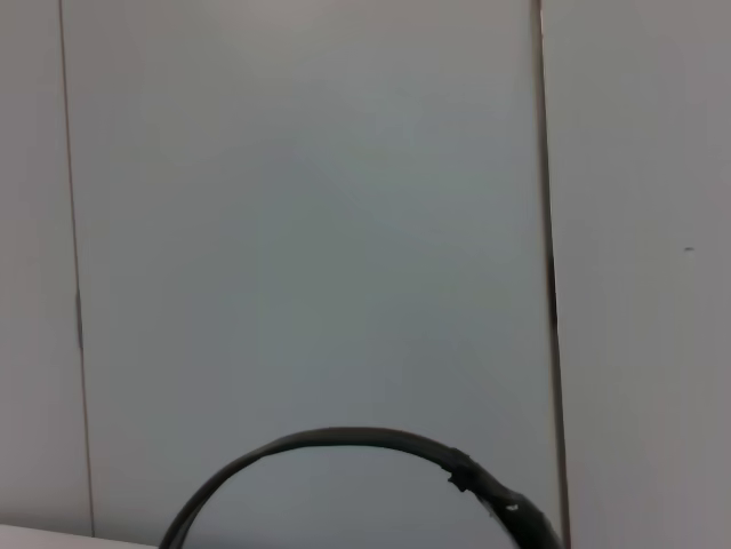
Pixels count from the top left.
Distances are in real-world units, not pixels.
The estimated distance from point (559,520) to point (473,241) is 179 millimetres.
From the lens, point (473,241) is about 442 millimetres away.
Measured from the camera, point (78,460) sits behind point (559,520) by 168 millimetres.
